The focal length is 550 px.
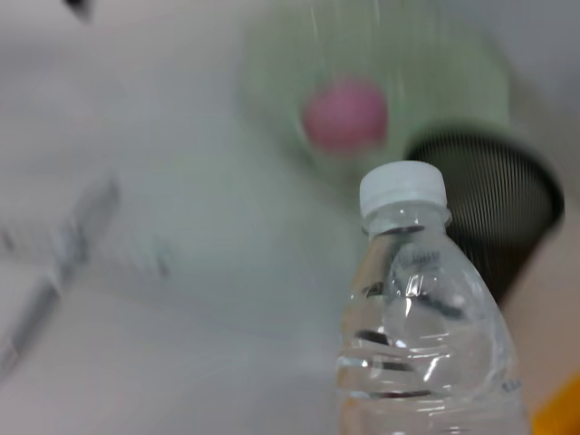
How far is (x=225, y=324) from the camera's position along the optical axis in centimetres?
34.3

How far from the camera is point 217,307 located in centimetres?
35.1

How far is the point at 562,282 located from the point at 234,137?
0.924ft

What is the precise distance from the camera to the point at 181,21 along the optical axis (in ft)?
1.951

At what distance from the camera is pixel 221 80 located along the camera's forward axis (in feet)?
1.736

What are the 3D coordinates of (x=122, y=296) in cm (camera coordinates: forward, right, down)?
(34.8, -10.9, 4.9)

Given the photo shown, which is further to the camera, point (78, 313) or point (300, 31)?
point (300, 31)

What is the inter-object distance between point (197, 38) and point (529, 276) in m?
0.397

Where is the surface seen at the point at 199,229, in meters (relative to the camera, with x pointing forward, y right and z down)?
(0.395, -0.070, 0.008)

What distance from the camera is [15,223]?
1.240 ft

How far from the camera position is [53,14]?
56.9cm

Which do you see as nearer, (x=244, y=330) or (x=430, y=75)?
(x=244, y=330)

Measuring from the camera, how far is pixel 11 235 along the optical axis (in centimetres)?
37.0

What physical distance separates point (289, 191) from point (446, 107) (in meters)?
0.170

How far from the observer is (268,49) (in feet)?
1.524

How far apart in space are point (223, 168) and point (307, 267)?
4.63 inches

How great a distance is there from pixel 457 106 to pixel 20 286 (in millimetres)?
371

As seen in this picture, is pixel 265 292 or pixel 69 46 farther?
pixel 69 46

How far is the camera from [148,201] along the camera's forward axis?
0.408 m

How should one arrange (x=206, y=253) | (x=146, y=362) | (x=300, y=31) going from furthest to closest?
(x=300, y=31) → (x=206, y=253) → (x=146, y=362)

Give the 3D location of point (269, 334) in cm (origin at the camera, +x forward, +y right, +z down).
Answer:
(34.2, -1.7, 7.2)

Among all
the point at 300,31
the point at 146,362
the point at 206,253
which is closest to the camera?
the point at 146,362

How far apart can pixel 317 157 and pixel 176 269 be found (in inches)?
5.29
